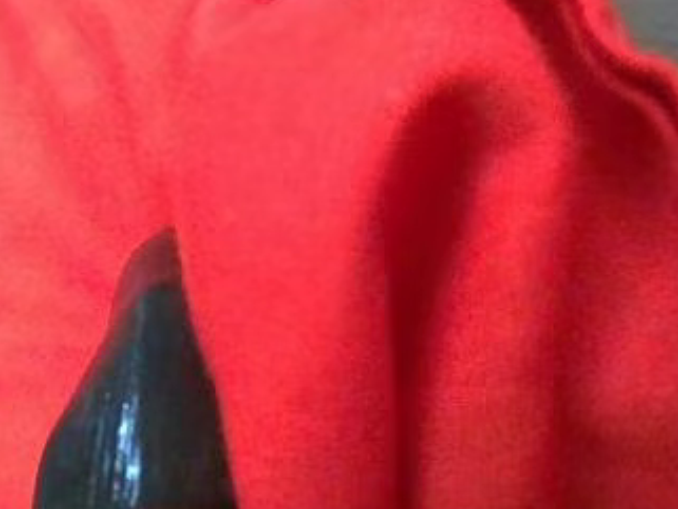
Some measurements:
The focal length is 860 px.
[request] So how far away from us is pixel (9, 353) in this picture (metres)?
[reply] Somewhere near 0.105 m.
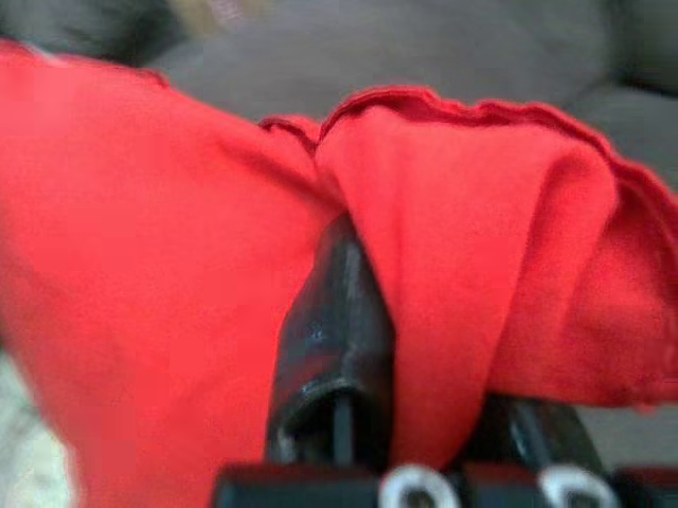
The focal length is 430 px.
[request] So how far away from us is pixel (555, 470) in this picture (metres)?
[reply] Somewhere near 0.061 m.
